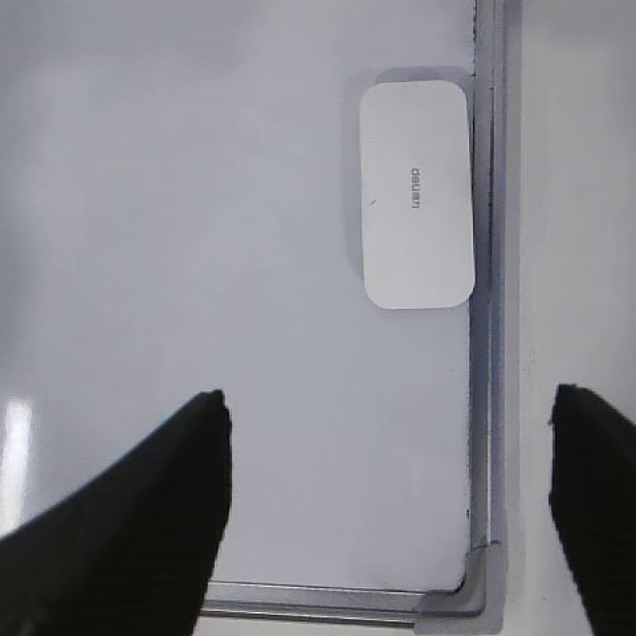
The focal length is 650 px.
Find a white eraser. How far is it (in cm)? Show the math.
Pixel: (415, 129)
Opposite edges: (412, 83), (420, 308)
Apparent size = sqrt((420 - 412)^2 + (308 - 83)^2) = 225 px
Actual size ≈ 12.8 cm
Depth = focal length * actual size / apparent size = 650 * 12.8 / 225 = 37.0 cm
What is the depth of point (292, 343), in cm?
38.6
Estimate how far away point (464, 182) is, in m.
0.358
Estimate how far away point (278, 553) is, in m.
0.370
